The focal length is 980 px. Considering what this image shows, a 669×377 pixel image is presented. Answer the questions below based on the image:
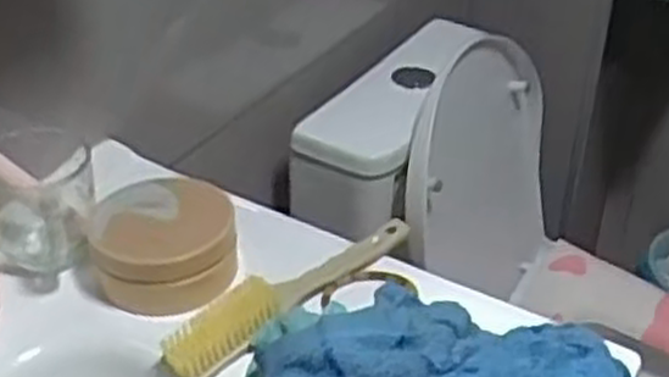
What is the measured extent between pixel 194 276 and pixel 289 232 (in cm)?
13.5

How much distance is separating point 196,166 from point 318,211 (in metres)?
0.16

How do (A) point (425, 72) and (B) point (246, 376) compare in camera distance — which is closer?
(B) point (246, 376)

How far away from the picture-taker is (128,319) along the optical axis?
737 mm

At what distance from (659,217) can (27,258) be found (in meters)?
1.17

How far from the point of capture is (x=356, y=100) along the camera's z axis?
116.3 cm

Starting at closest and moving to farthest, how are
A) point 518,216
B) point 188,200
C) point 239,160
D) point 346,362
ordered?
1. point 346,362
2. point 188,200
3. point 239,160
4. point 518,216

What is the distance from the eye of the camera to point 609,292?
4.505ft

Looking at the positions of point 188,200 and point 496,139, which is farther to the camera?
point 496,139

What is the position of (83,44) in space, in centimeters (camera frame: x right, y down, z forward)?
(-23.3, -13.4, 94.6)

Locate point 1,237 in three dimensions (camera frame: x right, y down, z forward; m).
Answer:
(-0.258, 0.038, 0.793)

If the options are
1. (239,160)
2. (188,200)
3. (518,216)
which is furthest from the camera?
(518,216)

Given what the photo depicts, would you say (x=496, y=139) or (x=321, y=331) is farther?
(x=496, y=139)

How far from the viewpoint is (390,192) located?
111.7 cm

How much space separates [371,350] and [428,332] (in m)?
0.05

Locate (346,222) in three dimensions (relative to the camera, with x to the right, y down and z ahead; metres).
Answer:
(0.015, 0.041, 1.173)

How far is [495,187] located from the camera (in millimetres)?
1449

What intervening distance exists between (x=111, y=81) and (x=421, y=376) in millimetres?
543

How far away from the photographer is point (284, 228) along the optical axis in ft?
2.74

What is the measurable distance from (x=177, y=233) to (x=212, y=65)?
2.586 feet

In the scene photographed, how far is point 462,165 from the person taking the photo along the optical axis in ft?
4.51

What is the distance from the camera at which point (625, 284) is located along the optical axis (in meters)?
1.38

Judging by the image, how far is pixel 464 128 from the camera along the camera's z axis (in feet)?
4.26
